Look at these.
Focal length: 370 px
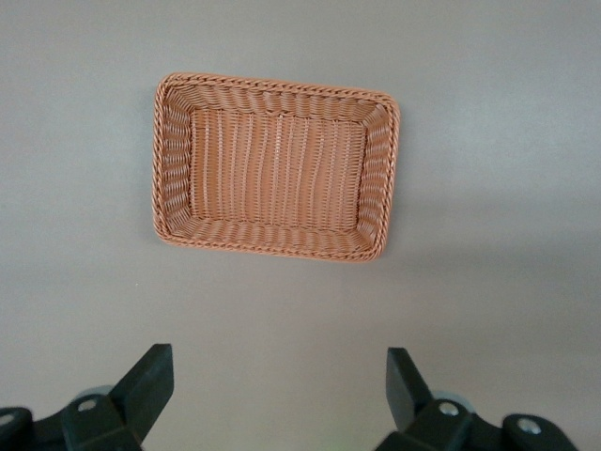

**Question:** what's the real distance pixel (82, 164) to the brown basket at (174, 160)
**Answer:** 16.2 cm

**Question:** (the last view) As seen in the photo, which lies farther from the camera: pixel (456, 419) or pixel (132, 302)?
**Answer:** pixel (132, 302)

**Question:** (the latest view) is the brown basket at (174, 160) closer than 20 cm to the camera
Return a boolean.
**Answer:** false

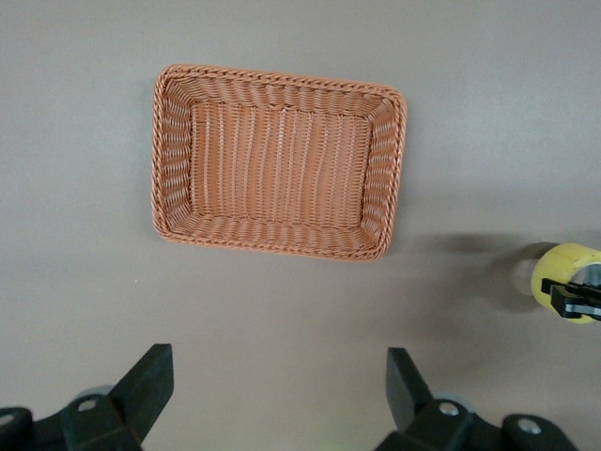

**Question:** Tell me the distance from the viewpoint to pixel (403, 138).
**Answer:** 49.3 cm

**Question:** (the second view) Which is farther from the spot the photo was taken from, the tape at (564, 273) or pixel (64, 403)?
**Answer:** pixel (64, 403)

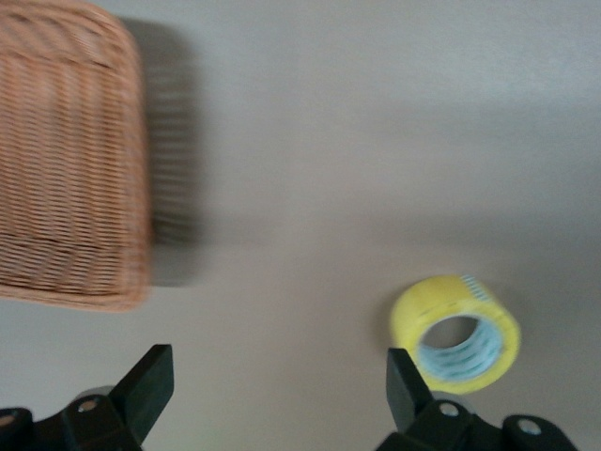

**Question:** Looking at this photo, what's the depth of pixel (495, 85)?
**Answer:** 30.7 cm

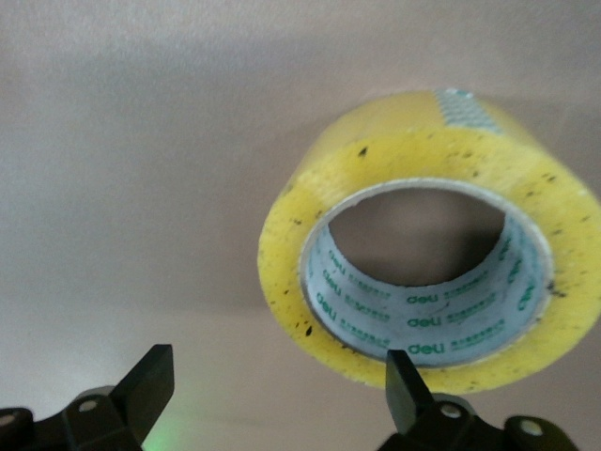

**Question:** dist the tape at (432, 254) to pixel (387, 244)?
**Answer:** 2.1 cm

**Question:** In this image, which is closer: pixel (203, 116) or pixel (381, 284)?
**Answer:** pixel (203, 116)

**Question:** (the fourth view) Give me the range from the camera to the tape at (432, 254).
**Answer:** 16.8 cm

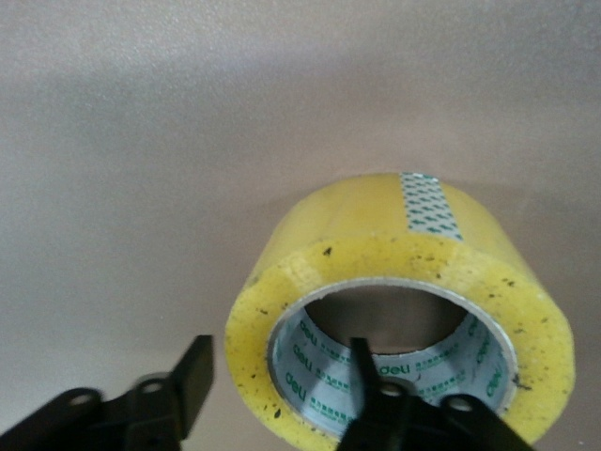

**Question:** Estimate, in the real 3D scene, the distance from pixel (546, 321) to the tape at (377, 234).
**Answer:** 5.4 cm

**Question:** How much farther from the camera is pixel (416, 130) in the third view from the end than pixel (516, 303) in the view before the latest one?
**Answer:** 19.1 cm

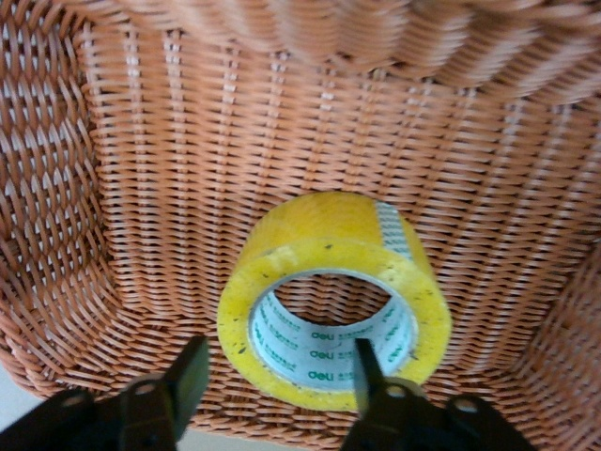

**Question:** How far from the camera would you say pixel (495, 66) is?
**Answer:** 14.0 cm

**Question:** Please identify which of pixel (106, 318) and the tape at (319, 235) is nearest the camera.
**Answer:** the tape at (319, 235)

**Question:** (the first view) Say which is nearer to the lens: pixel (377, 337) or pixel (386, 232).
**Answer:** pixel (386, 232)

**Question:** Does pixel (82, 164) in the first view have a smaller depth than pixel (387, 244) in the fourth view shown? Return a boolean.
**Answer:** false

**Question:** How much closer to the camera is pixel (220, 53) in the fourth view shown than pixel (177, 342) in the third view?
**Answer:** 27.5 cm

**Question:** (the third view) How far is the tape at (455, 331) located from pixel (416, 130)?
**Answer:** 22.6 cm

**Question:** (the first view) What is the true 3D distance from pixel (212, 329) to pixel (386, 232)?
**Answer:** 33.6 cm

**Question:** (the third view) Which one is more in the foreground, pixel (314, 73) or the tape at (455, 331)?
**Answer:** pixel (314, 73)

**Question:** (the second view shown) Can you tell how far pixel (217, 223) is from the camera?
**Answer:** 56.0 cm

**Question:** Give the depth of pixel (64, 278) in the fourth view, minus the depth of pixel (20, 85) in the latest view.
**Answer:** 8.2 cm

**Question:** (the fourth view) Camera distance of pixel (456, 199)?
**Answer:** 15.1 cm

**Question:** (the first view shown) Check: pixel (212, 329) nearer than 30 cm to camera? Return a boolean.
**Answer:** false

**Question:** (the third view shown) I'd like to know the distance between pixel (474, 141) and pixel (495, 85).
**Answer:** 4.8 cm

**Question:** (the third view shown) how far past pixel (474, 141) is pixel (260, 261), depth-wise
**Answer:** 5.2 cm

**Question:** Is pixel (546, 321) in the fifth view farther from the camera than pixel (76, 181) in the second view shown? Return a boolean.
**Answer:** false

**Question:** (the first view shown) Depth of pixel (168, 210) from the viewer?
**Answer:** 54.3 cm

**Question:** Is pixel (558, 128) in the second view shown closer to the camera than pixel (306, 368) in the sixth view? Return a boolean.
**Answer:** false

